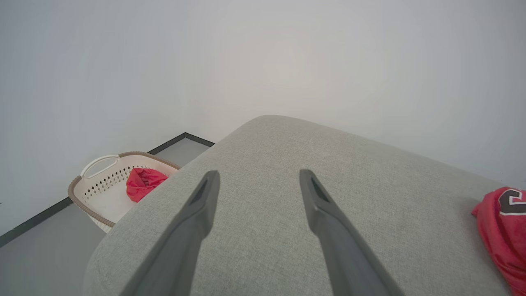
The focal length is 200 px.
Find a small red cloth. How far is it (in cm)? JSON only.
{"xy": [146, 178], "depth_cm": 59.5}
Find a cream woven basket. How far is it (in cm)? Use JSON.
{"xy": [95, 190], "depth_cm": 55.4}
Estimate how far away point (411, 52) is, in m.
0.520
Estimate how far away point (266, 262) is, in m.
0.213
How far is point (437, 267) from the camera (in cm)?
21.2
